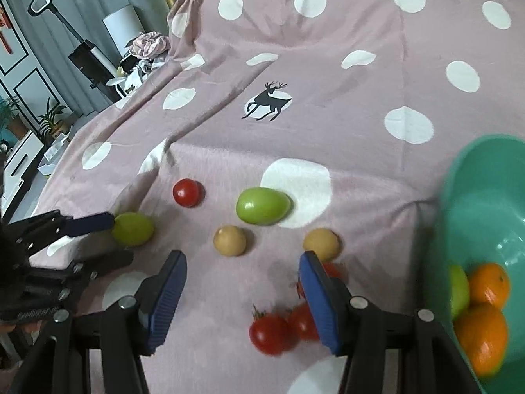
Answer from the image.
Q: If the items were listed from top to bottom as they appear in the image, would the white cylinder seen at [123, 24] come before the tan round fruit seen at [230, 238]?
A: Yes.
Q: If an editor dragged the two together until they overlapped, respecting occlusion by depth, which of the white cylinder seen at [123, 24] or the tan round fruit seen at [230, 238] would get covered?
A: The white cylinder.
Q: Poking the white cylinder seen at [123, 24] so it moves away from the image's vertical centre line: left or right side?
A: Right.
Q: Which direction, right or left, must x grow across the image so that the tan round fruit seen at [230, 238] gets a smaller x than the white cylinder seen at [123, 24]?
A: Left.
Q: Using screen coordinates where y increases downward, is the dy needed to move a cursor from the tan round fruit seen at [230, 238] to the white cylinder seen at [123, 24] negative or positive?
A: Negative.
